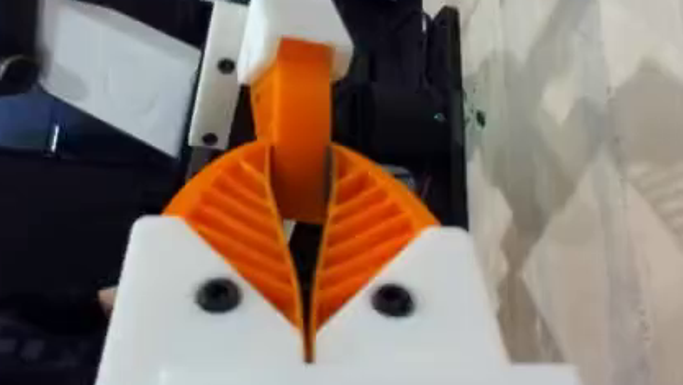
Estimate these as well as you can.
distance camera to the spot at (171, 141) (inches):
11.6
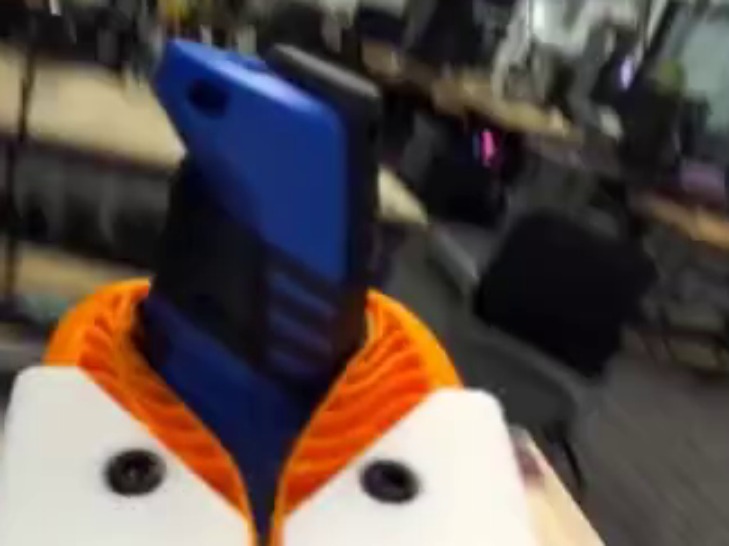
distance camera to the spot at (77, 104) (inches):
89.9
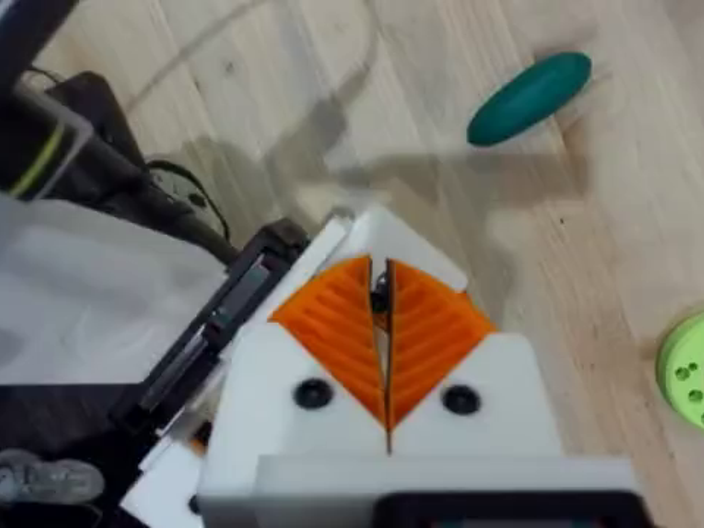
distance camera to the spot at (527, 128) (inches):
13.9
